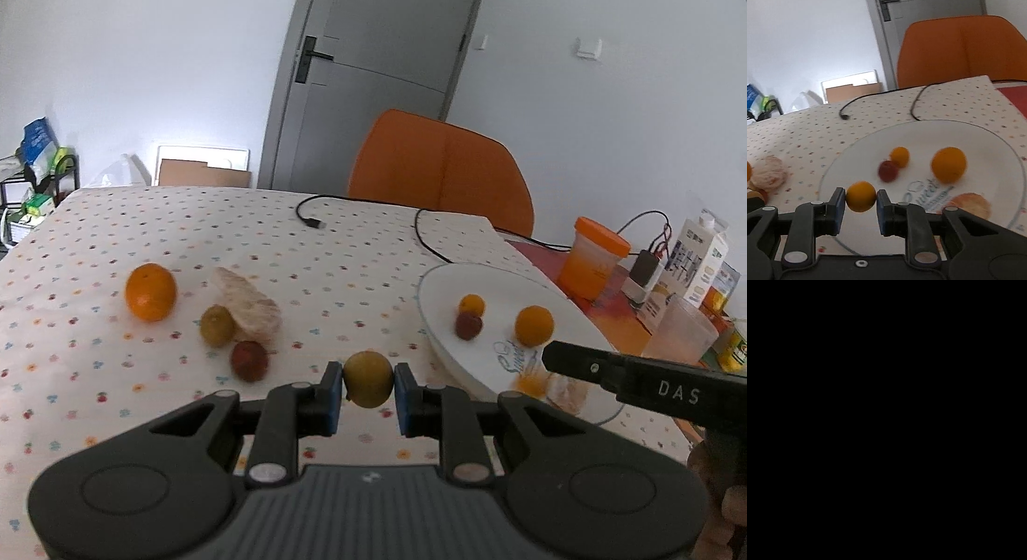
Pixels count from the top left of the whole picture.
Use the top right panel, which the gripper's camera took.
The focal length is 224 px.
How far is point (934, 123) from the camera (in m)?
0.286
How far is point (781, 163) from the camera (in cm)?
34.6
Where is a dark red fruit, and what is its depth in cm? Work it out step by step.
Pixel: (888, 170)
Edges: (879, 163), (895, 179)
Apparent span = sqrt((895 - 879)^2 + (179 - 163)^2) = 23 px
Physical span ≈ 2.7 cm
Distance from the camera = focal length * physical span / apparent span = 224 * 2.7 / 23 = 26.3 cm
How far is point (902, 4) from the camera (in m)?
1.382
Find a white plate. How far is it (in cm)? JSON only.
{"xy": [1004, 145], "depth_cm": 20.6}
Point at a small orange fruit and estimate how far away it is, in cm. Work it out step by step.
Pixel: (860, 195)
Edges: (861, 181), (861, 212)
Apparent span = 212 - 181 = 31 px
Physical span ≈ 1.8 cm
Distance from the camera = focal length * physical span / apparent span = 224 * 1.8 / 31 = 13.0 cm
